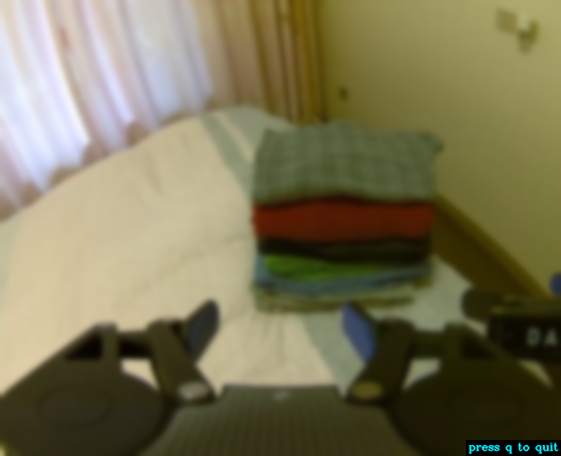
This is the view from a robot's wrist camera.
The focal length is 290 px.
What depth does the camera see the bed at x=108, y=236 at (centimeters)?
69.0 centimeters or so.
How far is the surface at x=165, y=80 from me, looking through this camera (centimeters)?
That's 133.2 centimeters.
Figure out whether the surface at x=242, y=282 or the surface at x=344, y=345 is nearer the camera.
The surface at x=344, y=345 is closer to the camera.
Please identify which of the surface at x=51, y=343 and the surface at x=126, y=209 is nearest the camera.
Closer: the surface at x=51, y=343
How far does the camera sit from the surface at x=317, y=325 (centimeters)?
That's 48.3 centimeters.
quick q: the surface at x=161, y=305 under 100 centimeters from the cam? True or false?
true
